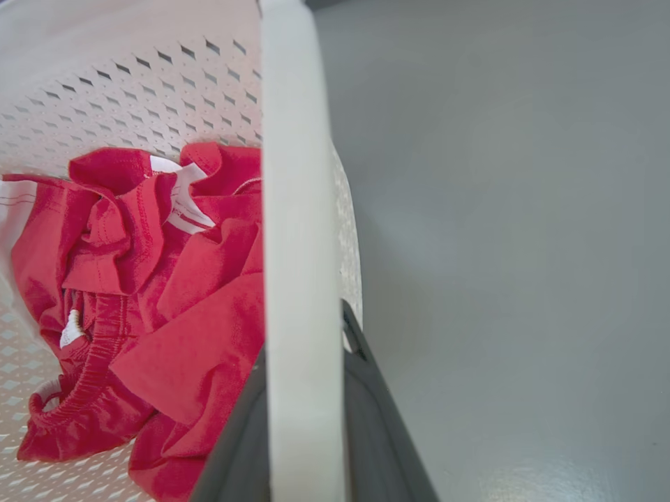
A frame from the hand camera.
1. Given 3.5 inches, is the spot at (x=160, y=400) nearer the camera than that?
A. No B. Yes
A. No
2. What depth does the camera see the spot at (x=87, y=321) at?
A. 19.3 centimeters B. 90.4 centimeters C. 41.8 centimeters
A. 19.3 centimeters
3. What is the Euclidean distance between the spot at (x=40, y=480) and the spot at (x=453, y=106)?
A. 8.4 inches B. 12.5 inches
B. 12.5 inches
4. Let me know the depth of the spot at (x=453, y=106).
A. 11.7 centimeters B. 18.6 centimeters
B. 18.6 centimeters
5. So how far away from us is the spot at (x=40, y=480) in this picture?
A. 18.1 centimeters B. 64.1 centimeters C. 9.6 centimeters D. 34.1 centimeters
A. 18.1 centimeters
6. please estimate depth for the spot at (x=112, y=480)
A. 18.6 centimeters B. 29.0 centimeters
A. 18.6 centimeters
